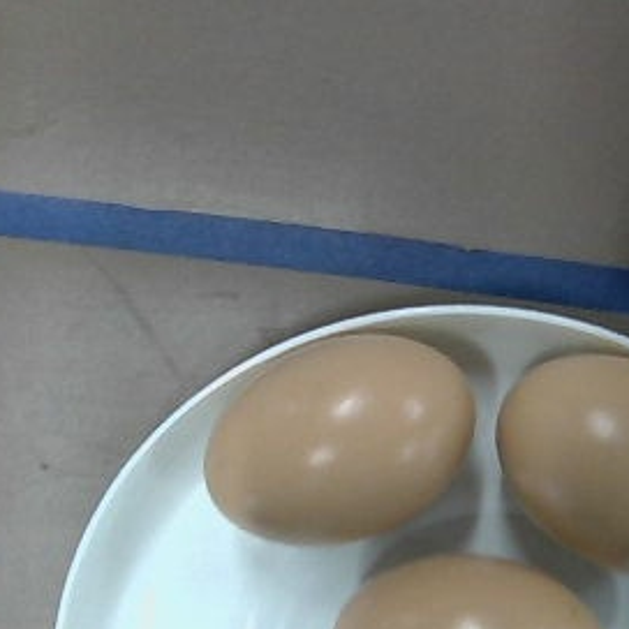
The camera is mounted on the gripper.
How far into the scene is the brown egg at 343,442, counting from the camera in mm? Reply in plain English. The distance from the camera to the brown egg at 343,442 is 208 millimeters.
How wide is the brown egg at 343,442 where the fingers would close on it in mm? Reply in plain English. The physical width of the brown egg at 343,442 comes out to 56 millimeters.
